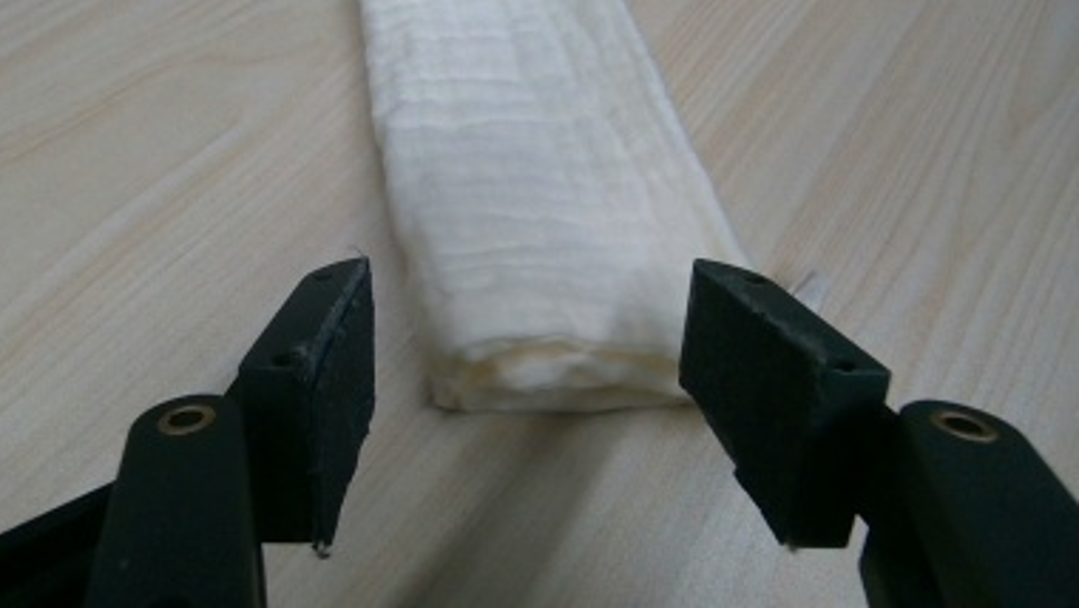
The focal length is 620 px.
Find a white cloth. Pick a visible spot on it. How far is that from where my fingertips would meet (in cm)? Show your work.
Where the fingertips would meet: pixel (529, 308), depth ≈ 11.4 cm
White cloth: pixel (555, 205), depth ≈ 15.1 cm
Forward = object depth − fingertip depth = 15.1 − 11.4 = 3.7 cm
Right of the fingertips ≈ 0.9 cm
Down from the fingertips ≈ -2.2 cm
Straight-line distance = √(forward² + right² + down²) = √(3.7² + 0.9² + (-2.2)²) = 4.4 cm
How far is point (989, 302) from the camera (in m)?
0.148
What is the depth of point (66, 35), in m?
0.164
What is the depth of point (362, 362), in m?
0.091
